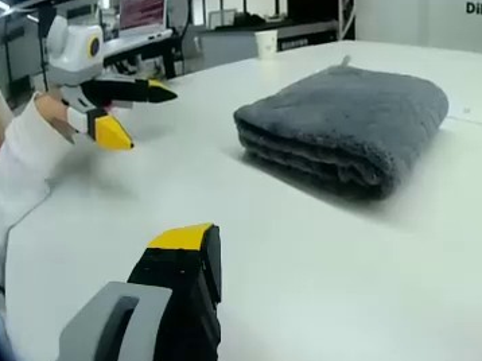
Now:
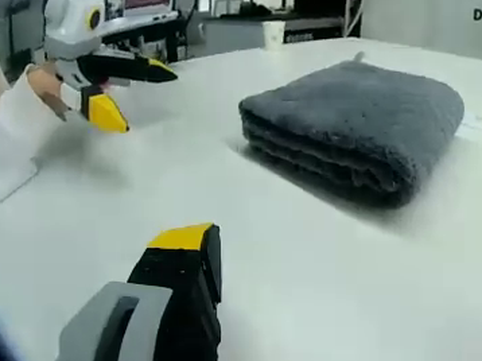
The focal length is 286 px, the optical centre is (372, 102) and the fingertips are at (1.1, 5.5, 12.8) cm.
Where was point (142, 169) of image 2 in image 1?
[146, 182]
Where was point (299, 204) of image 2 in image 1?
[293, 203]
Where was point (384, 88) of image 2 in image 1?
[366, 89]
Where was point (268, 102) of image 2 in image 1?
[260, 111]
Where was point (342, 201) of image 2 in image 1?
[333, 198]
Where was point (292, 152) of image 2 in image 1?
[284, 155]
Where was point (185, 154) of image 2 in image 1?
[186, 164]
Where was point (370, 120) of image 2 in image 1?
[351, 120]
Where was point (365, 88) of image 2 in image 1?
[349, 90]
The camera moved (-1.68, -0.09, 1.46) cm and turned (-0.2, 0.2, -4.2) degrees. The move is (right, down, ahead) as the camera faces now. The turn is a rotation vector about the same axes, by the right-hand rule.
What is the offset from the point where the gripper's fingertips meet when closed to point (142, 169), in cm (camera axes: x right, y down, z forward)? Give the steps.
Same point in image 1: (146, 182)
Lens distortion: too large to triangulate
Depth ≈ 20.7 cm
Right of the camera ≈ -22.6 cm
Down from the camera ≈ 6.5 cm
From the fingertips = (right, down, depth) − fingertips = (-22.6, 6.5, 20.7) − (1.1, 5.5, 12.8) = (-23.7, 1.0, 7.9) cm
Is that point where the fingertips would close? no
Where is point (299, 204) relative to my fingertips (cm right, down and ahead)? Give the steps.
Same point in image 1: (293, 203)
Lens distortion: too large to triangulate
Depth ≈ 20.8 cm
Right of the camera ≈ -5.7 cm
Down from the camera ≈ 7.9 cm
From the fingertips = (right, down, depth) − fingertips = (-5.7, 7.9, 20.8) − (1.1, 5.5, 12.8) = (-6.8, 2.4, 8.0) cm
Is that point where the fingertips would close? no
